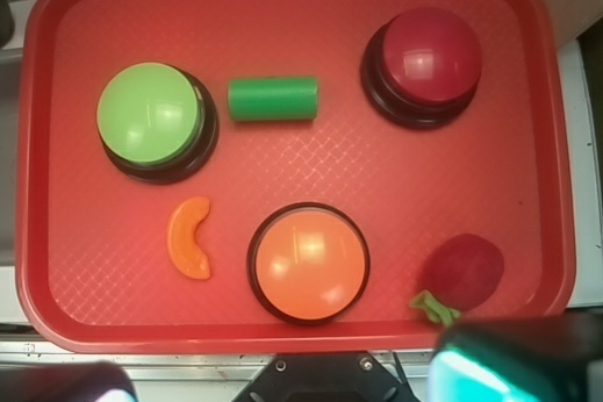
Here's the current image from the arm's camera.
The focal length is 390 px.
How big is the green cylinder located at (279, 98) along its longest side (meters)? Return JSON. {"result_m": 0.064}
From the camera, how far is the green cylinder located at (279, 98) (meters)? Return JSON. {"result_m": 0.272}
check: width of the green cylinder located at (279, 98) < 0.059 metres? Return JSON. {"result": true}
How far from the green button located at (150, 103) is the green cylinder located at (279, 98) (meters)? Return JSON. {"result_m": 0.089}
